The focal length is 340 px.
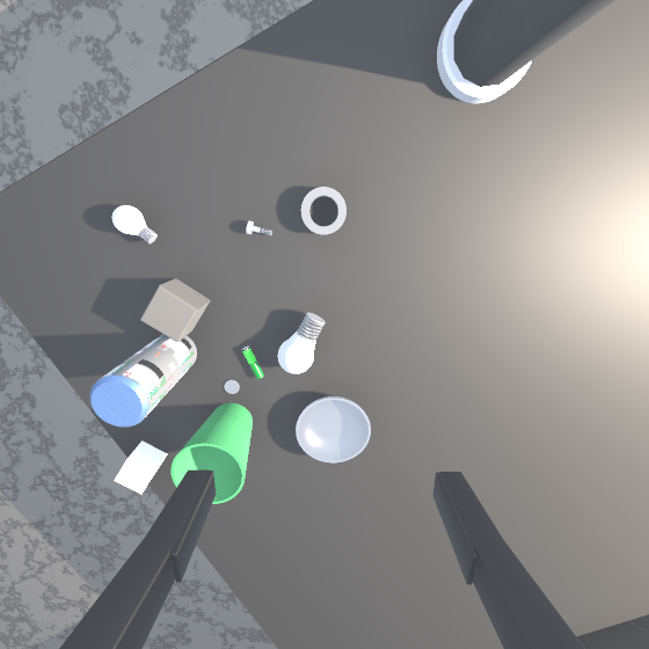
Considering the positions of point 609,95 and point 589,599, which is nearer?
point 609,95

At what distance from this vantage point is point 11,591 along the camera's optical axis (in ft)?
4.600

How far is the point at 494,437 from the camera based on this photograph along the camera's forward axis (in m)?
0.477

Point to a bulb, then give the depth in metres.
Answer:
[300, 345], 0.397 metres

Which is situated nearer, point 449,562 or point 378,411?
point 378,411

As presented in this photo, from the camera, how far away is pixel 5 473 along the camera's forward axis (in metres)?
1.232

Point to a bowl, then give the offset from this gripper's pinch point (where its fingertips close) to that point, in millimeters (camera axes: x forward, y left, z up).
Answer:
(333, 429), offset (336, -12, -81)

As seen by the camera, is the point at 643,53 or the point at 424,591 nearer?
the point at 643,53

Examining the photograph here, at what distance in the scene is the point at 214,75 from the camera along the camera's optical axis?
351 mm

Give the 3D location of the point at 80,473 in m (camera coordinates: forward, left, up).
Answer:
(1.232, 0.871, -0.532)

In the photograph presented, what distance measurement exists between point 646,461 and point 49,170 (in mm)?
847

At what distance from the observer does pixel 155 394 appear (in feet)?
1.077

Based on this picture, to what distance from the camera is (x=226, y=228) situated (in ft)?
1.296

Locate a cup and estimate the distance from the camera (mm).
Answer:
(225,436), 381 mm

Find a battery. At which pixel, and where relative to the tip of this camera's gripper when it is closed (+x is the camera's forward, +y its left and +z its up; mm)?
(253, 362), offset (300, 89, 14)

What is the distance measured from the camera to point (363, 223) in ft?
1.290

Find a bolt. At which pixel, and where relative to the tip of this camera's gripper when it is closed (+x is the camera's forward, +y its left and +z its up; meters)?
(255, 228), offset (0.253, 0.077, 0.168)

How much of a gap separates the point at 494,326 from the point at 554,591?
1.584 ft

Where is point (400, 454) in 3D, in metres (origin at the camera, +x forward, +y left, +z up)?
(0.485, -0.107, -0.183)

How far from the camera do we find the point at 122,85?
2.888 feet

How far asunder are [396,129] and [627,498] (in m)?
0.610

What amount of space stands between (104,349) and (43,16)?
96.4 centimetres

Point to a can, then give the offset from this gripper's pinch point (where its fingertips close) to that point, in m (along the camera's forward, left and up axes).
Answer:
(141,381), offset (0.183, 0.167, 0.009)
